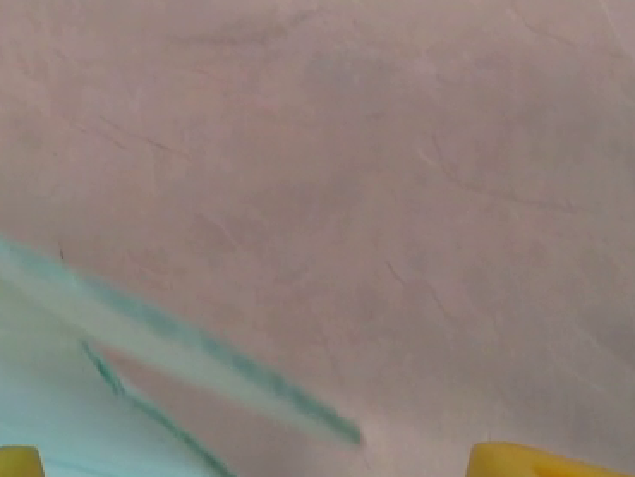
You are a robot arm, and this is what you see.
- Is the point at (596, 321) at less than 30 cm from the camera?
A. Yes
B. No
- A. Yes
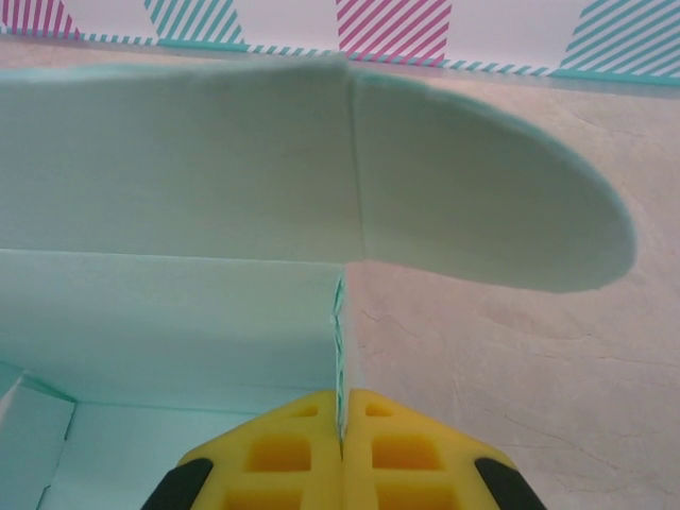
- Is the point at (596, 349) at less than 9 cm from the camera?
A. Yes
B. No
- B. No
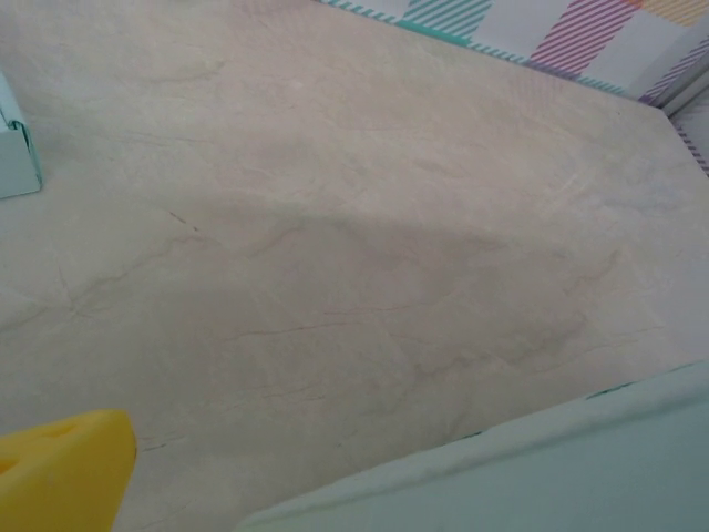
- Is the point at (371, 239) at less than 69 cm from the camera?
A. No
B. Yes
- B. Yes
